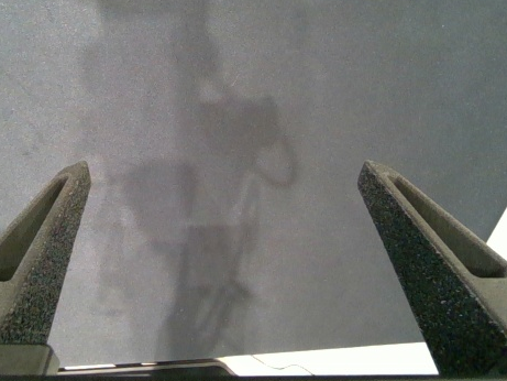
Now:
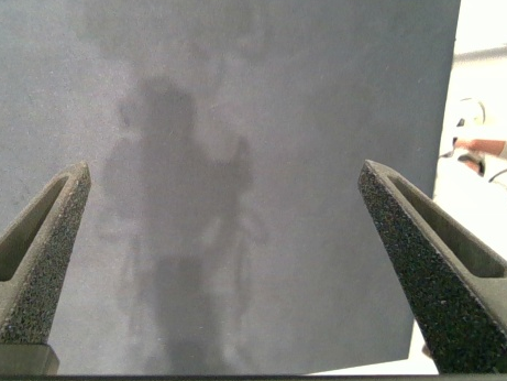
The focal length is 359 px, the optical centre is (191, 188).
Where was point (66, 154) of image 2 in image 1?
[94, 96]
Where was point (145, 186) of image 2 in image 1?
[191, 146]
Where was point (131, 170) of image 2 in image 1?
[176, 124]
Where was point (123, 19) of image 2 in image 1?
out of view
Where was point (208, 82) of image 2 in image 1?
[295, 15]
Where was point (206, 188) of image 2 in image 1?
[264, 155]
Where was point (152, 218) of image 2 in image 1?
[193, 185]
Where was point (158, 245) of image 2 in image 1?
[197, 215]
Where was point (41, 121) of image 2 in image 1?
[62, 48]
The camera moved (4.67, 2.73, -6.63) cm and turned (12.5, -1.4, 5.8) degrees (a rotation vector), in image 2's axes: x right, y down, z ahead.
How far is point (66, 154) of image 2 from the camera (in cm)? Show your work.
Same point in image 1: (94, 96)
Lens distortion: small
With the camera's turn undone = (94, 96) rotated by (-12.5, 1.4, -5.8) degrees = (101, 186)
Parallax in x = 101 - 66 = 35 px
Pixels from centre = 101 - 191 = -90 px
Depth = (focal length * move right - pixels from centre * move ahead) / parallax = (359 * 4.67 - (-90) * (-6.63)) / 35 = (1676.53 - 596.7) / 35 = 1079.83 / 35 = 30.9 cm
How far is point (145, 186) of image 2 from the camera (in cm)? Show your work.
Same point in image 1: (191, 146)
Lens distortion: small
With the camera's turn undone = (191, 146) rotated by (-12.5, 1.4, -5.8) degrees = (200, 224)
Parallax in x = 200 - 145 = 55 px
Pixels from centre = 200 - 191 = 9 px
Depth = (focal length * move right - pixels from centre * move ahead) / parallax = (359 * 4.67 - 9 * (-6.63)) / 55 = (1676.53 - (-59.67)) / 55 = 1736.2 / 55 = 31.6 cm
